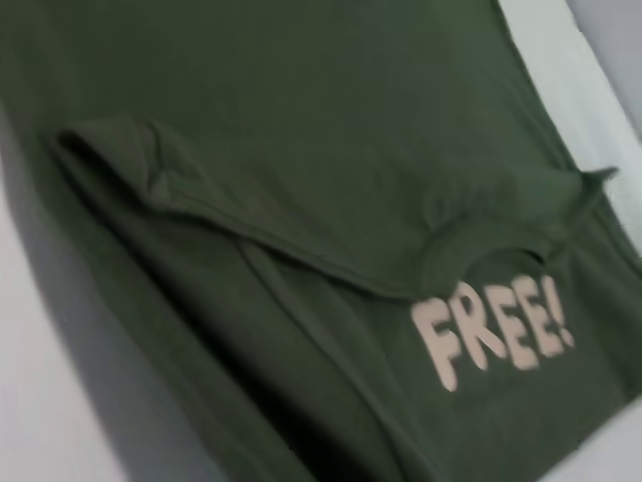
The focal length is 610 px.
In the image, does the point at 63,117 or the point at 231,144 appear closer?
the point at 63,117

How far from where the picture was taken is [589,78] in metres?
0.71

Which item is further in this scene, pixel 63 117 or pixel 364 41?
pixel 364 41

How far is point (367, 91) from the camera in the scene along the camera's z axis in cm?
36.3

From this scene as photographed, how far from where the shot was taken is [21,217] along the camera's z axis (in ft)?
0.65

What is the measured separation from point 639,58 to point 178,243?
2.431 ft

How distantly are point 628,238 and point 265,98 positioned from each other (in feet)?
1.34

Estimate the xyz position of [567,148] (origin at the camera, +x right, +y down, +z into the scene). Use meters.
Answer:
(0.230, -0.088, 0.561)

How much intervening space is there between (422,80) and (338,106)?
9.8cm

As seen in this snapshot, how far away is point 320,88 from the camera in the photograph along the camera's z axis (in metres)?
0.33

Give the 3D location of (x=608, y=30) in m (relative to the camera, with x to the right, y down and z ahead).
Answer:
(0.375, -0.273, 0.786)

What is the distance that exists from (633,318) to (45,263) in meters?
0.41

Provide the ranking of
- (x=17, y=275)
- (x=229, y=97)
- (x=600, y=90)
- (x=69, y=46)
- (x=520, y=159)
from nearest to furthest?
(x=17, y=275)
(x=69, y=46)
(x=229, y=97)
(x=520, y=159)
(x=600, y=90)

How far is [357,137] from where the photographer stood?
1.105 feet

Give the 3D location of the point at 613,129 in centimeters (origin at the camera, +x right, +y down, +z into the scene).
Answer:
(33.3, -12.9, 68.8)

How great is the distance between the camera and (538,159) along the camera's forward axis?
484 millimetres

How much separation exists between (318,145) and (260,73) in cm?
4.5

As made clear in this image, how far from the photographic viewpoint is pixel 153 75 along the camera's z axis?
0.850 feet

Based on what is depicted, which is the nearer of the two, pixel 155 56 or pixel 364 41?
pixel 155 56

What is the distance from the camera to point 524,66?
554 millimetres

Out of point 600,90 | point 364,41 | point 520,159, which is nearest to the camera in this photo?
point 364,41

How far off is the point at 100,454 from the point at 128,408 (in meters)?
0.02

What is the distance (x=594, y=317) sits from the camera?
438 millimetres
